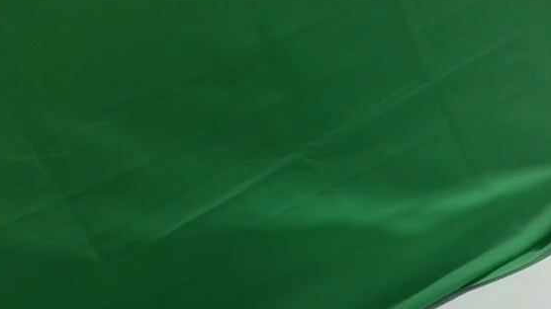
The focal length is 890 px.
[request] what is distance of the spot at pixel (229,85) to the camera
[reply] Approximately 27.6 in.
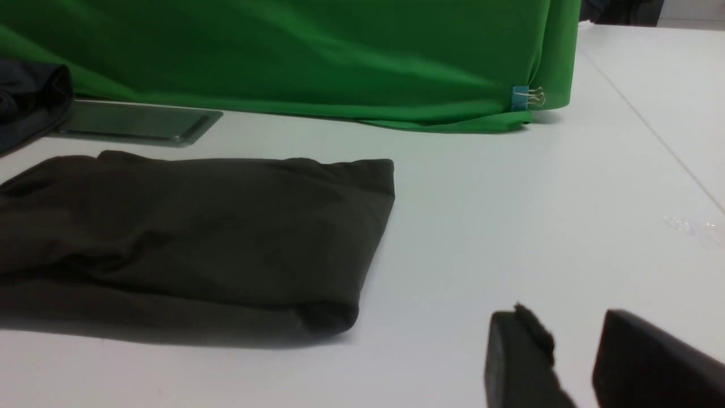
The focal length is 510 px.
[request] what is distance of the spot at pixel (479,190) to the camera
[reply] Approximately 20.7 in.
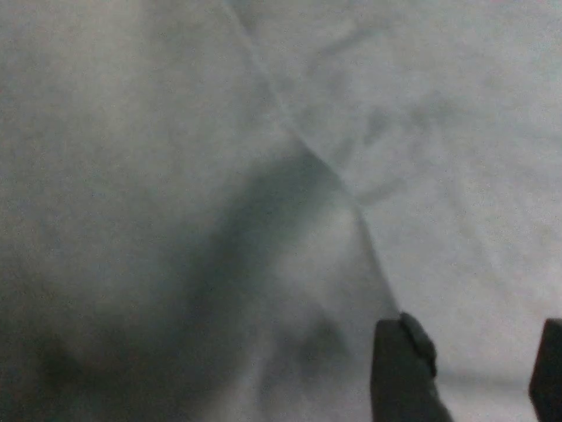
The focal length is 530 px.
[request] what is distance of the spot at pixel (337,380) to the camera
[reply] Approximately 6.2 in.
